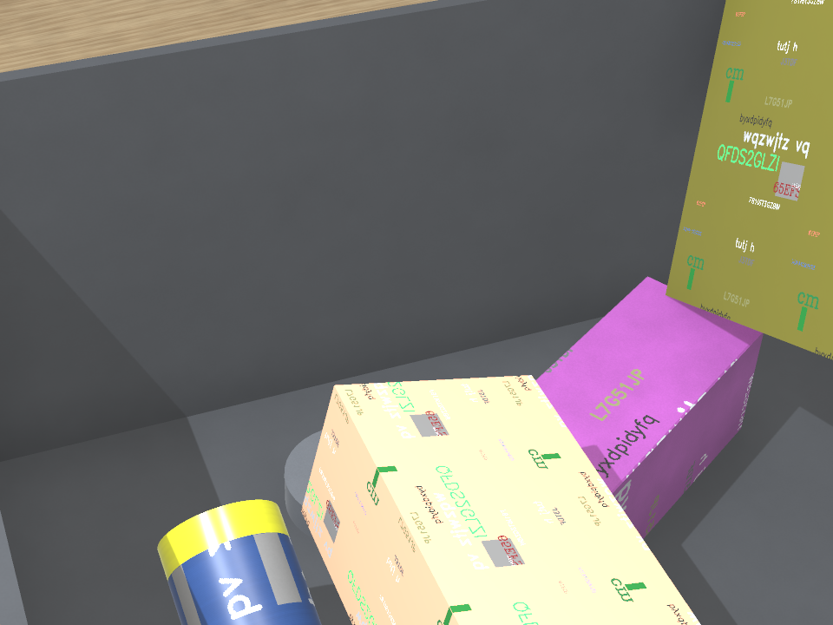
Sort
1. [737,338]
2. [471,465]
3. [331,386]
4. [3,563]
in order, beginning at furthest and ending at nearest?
[331,386] > [737,338] > [471,465] > [3,563]

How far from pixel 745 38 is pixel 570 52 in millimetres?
84

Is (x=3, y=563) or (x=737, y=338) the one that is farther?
(x=737, y=338)

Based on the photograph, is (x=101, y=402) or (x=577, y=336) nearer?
(x=101, y=402)

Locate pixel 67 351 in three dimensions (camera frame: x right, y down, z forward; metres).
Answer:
(-0.170, 0.019, 0.735)

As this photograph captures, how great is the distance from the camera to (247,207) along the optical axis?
0.721 meters

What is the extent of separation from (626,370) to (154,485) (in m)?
0.241

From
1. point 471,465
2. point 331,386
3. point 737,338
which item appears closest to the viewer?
point 471,465

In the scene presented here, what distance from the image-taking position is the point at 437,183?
75.6cm

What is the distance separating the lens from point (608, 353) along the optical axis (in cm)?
73.5

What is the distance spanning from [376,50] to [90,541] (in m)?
0.270

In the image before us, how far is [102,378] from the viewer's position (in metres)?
0.754

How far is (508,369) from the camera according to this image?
2.715 feet

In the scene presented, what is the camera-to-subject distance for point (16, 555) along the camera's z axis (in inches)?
28.24

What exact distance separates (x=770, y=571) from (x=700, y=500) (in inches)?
2.07

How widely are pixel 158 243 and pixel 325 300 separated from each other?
4.00 inches

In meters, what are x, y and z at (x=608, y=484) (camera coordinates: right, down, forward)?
(0.085, 0.076, 0.668)

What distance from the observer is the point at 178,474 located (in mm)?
760

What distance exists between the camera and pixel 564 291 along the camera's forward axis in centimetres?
83.9

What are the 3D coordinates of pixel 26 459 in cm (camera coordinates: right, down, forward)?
(-19.8, 7.5, 76.5)

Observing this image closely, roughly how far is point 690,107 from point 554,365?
6.47 inches

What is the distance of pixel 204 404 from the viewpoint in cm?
79.1

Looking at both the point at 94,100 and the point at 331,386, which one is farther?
the point at 331,386
